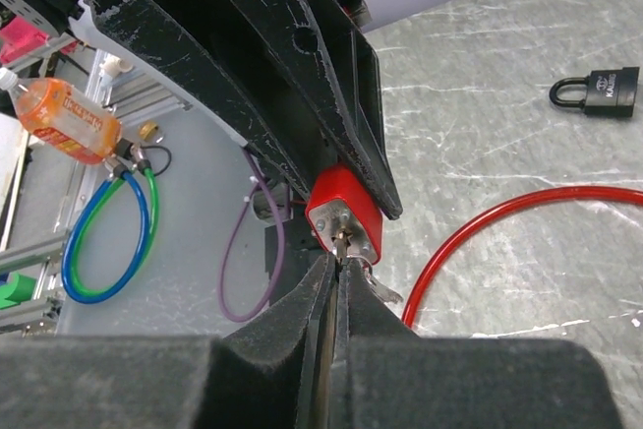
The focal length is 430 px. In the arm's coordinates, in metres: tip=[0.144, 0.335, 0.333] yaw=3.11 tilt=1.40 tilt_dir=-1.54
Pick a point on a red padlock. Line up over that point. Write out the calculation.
Red padlock: pixel (342, 212)
Spot straight below the gripper: (472, 386)
Offset right in the image ≈ 0.004 m
Offset up in the image ≈ 0.017 m
Image right, in the arm's axes = (cos(yaw), sin(yaw)) = (cos(3.11), sin(3.11)) = (-1.000, 0.032)
Image up, in the arm's axes = (-sin(yaw), cos(yaw)) = (-0.032, -1.000)
Move = offset right * image right + offset up * image up = 0.004 * (-1.000, 0.032) + 0.017 * (-0.032, -1.000) = (-0.005, -0.017) m
Goal = tip + move = (0.144, 0.335) + (-0.005, -0.017) = (0.139, 0.318) m
Distance to move = sqrt((-0.005)^2 + (-0.017)^2) = 0.018 m
Lined up before the move (within 0.02 m)? 0.018 < 0.02, so yes
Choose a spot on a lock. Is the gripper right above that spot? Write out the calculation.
Lock: pixel (609, 100)
Spot straight below the gripper: (472, 386)
Offset right in the image ≈ 0.187 m
Offset up in the image ≈ 0.276 m
Image right, in the arm's axes = (cos(yaw), sin(yaw)) = (cos(3.11), sin(3.11)) = (-1.000, 0.032)
Image up, in the arm's axes = (-sin(yaw), cos(yaw)) = (-0.032, -1.000)
Move = offset right * image right + offset up * image up = 0.187 * (-1.000, 0.032) + 0.276 * (-0.032, -1.000) = (-0.196, -0.270) m
Goal = tip + move = (0.144, 0.335) + (-0.196, -0.270) = (-0.052, 0.065) m
Distance to move = sqrt((-0.196)^2 + (-0.270)^2) = 0.334 m
Lined up (within 0.02 m)? 0.334 >= 0.02, so no
